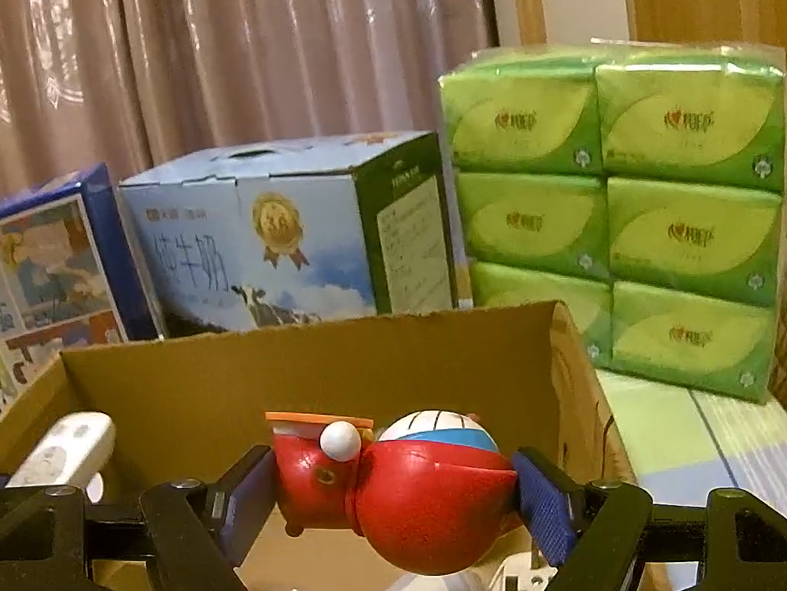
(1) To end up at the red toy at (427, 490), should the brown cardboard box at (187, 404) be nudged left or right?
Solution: right
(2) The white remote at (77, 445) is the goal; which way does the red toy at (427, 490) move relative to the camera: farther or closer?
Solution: farther
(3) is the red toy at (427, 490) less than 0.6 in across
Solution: No
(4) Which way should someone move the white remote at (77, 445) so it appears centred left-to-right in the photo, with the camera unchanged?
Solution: right
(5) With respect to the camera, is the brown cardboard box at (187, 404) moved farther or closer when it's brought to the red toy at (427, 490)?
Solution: closer
